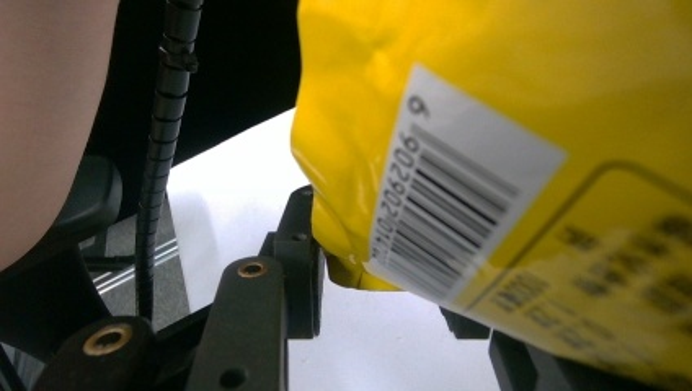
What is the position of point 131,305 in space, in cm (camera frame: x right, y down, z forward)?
(-65.9, 34.1, 108.5)

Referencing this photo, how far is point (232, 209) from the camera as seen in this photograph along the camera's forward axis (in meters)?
0.319

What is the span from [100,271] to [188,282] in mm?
1174

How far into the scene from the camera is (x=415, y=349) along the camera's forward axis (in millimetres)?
206

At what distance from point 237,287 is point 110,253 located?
1430 millimetres

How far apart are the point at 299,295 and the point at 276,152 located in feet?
0.946

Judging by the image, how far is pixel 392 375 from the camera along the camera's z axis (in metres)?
0.200

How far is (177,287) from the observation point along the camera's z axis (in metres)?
1.109

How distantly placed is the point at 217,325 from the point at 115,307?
128.3 cm

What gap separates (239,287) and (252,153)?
311 millimetres

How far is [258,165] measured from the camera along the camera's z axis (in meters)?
0.349

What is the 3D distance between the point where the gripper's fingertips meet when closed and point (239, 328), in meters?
0.061

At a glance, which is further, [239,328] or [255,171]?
[255,171]

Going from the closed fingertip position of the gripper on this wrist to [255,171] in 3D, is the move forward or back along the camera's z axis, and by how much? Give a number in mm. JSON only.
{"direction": "forward", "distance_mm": 232}

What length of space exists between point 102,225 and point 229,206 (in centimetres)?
10.3

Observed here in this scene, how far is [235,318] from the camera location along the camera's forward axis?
0.061 metres

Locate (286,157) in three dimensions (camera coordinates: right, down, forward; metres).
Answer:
(-0.058, -0.037, 0.347)

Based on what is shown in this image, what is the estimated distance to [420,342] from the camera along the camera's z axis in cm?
20.8

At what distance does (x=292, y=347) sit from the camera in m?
0.225

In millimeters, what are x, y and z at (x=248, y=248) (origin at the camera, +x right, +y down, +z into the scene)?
(-78, 43, 285)

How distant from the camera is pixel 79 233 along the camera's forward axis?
0.230 meters
